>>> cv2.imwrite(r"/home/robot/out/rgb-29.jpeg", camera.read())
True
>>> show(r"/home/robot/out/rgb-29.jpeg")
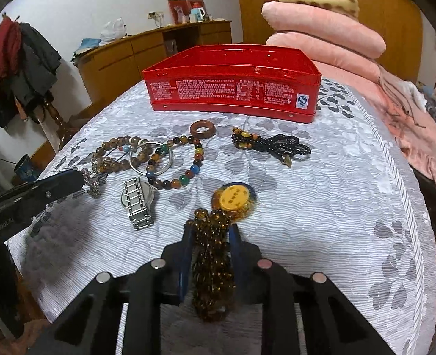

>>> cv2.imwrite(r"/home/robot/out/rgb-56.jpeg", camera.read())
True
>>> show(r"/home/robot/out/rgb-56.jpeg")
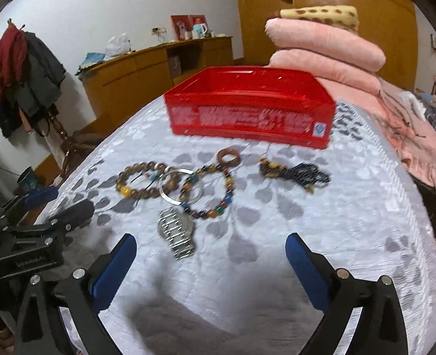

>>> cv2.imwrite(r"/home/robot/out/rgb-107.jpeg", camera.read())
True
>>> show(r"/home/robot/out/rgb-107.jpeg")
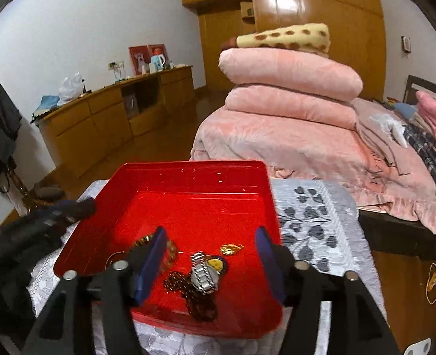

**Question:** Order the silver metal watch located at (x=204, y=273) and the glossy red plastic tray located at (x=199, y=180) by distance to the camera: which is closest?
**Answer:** The silver metal watch.

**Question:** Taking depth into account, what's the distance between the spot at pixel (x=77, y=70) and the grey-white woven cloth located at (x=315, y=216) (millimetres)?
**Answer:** 2221 mm.

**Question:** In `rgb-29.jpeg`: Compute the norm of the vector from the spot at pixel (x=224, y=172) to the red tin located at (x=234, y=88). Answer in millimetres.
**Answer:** 115 mm.

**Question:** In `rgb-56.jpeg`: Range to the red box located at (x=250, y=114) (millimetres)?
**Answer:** 226 mm.

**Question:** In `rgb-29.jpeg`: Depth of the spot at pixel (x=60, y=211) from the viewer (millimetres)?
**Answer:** 147 mm.

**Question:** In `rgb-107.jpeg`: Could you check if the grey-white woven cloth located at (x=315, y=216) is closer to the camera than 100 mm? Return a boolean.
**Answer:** False

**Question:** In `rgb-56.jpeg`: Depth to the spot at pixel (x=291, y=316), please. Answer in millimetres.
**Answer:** 94 mm.

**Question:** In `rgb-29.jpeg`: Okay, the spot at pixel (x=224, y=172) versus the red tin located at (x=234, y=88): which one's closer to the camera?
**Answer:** The spot at pixel (x=224, y=172).

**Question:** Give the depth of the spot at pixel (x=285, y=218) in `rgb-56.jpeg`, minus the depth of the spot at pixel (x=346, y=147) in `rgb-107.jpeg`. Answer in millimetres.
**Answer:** -399 mm.

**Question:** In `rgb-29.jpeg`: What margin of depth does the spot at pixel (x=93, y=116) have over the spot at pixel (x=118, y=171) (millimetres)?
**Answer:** 1322 mm.

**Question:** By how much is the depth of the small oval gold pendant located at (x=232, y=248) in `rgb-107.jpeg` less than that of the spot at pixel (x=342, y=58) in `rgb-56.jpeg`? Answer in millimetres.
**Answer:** 369 mm.

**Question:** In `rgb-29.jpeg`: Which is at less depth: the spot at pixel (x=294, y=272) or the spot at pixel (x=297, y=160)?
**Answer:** The spot at pixel (x=294, y=272).

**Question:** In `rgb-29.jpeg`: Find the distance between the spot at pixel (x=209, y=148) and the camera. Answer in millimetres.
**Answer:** 191 mm.

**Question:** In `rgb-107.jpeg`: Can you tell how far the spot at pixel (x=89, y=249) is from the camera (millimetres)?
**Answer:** 196 mm.

